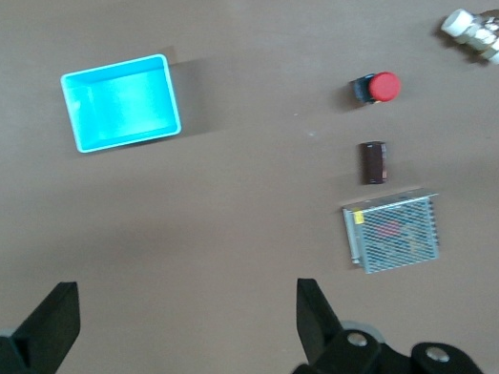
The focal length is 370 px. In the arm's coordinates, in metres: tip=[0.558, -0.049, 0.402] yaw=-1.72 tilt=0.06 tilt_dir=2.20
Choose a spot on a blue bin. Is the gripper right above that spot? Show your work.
Blue bin: at (121, 104)
Spot straight below the gripper: (217, 154)
Error right in the image ~ -0.147 m
Error up in the image ~ 0.080 m
Image right, in the arm's axes = (cos(yaw), sin(yaw)) = (cos(-1.72), sin(-1.72)) = (-0.149, -0.989)
Image up, in the arm's axes = (-sin(yaw), cos(yaw)) = (0.989, -0.149)
Move = error right * image right + error up * image up = -0.147 * (-0.149, -0.989) + 0.080 * (0.989, -0.149) = (0.101, 0.133) m
Target = tip + move = (0.558, -0.049) + (0.101, 0.133) = (0.659, 0.084) m
Distance to move = sqrt(0.101**2 + 0.133**2) = 0.167 m
Lined up (within 0.02 m)? 0.167 >= 0.02, so no
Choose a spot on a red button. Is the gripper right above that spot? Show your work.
Red button: at (384, 85)
Spot straight below the gripper: (217, 154)
Error right in the image ~ 0.224 m
Error up in the image ~ 0.099 m
Image right, in the arm's axes = (cos(yaw), sin(yaw)) = (cos(-1.72), sin(-1.72)) = (-0.149, -0.989)
Image up, in the arm's axes = (-sin(yaw), cos(yaw)) = (0.989, -0.149)
Move = error right * image right + error up * image up = 0.224 * (-0.149, -0.989) + 0.099 * (0.989, -0.149) = (0.065, -0.236) m
Target = tip + move = (0.558, -0.049) + (0.065, -0.236) = (0.623, -0.285) m
Distance to move = sqrt(0.065**2 + (-0.236)**2) = 0.245 m
Lined up (within 0.02 m)? 0.245 >= 0.02, so no
